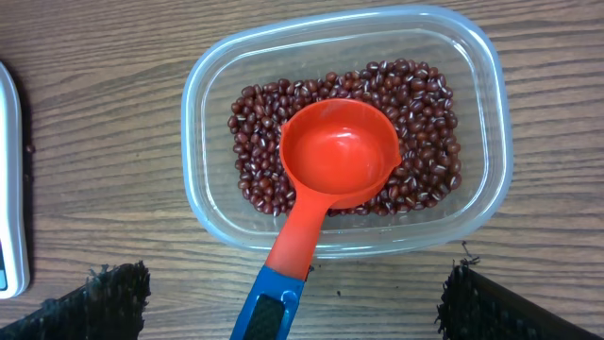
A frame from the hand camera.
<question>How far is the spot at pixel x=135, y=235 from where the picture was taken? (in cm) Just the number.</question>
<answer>24.2</answer>
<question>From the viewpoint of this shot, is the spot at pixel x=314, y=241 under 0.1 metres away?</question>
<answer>no</answer>
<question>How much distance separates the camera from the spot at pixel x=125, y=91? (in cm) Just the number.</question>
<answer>25.1</answer>
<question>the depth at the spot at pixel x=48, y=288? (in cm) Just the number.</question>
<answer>25.2</answer>
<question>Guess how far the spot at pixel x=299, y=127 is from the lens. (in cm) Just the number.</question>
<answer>17.9</answer>
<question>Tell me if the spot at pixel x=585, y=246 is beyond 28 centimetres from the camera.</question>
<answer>no</answer>
